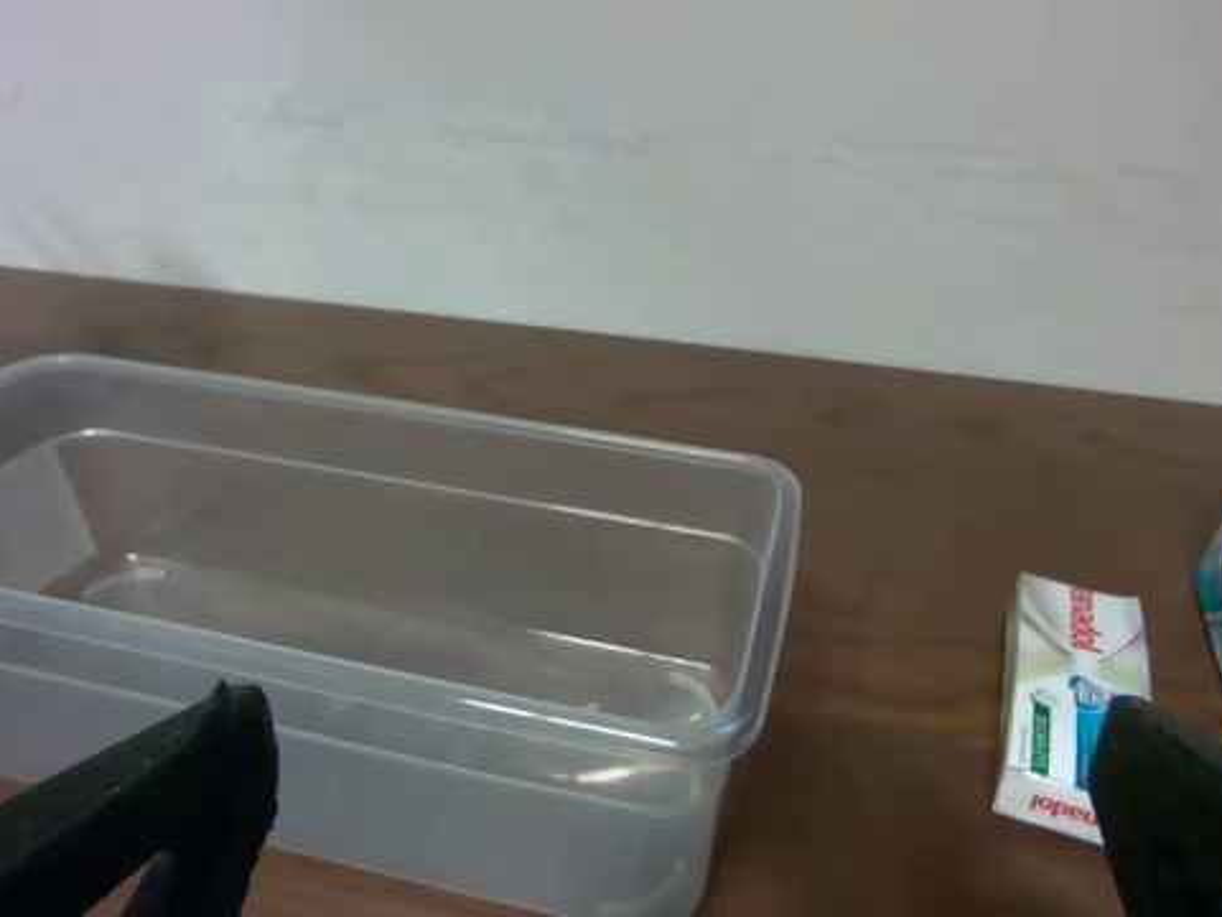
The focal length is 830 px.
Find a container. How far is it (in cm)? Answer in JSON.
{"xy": [490, 587], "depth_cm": 34.8}
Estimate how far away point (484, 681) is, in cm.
32.8
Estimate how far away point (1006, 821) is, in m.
0.285
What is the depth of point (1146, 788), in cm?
8.5
